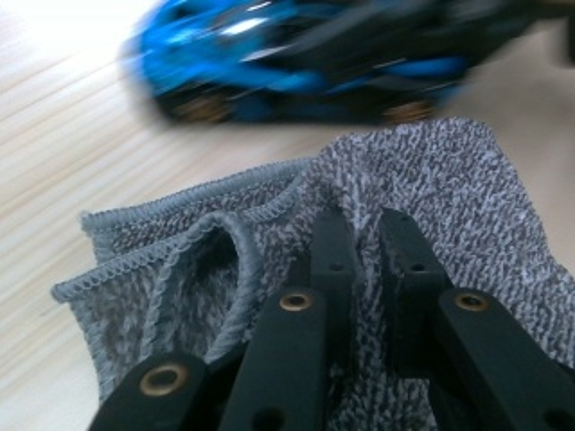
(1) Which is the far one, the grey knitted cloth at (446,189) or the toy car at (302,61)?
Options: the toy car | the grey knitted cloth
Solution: the toy car
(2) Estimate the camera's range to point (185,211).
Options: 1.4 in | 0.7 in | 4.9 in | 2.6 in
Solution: 4.9 in
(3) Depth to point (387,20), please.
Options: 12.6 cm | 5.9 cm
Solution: 12.6 cm
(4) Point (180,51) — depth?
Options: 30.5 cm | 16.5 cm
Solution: 16.5 cm
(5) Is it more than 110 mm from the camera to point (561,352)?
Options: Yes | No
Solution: No
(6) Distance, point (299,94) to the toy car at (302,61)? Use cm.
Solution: 1.3 cm
